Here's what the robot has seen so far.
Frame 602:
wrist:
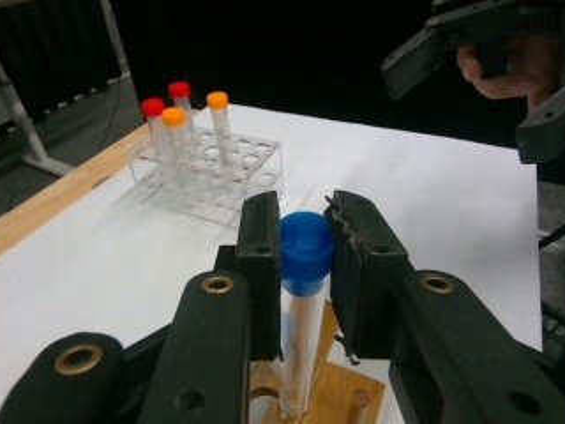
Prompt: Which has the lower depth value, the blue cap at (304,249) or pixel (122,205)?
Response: the blue cap at (304,249)

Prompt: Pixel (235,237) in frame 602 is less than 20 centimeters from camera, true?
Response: no

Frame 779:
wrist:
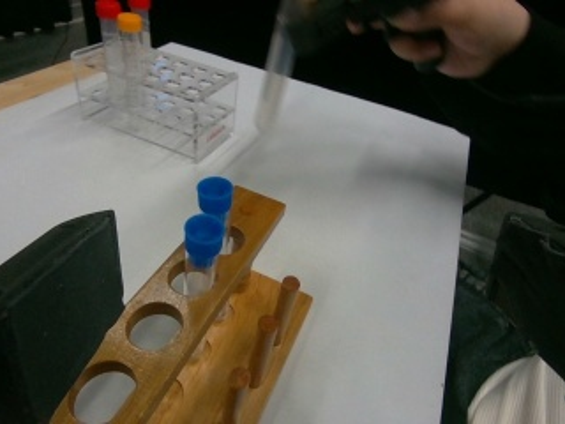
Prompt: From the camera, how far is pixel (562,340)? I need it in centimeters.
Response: about 7.1 centimeters

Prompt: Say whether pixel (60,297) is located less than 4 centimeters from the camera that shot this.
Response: no

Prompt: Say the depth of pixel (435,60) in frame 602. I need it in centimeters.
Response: about 24.8 centimeters

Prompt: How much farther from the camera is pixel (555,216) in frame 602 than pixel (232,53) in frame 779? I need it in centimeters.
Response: 24.8 centimeters

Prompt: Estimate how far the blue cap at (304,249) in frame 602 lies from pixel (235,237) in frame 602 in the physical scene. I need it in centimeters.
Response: about 31.8 centimeters

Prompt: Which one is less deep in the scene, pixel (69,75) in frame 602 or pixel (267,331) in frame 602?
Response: pixel (267,331) in frame 602

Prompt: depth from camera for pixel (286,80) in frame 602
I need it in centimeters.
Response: about 109.5 centimeters

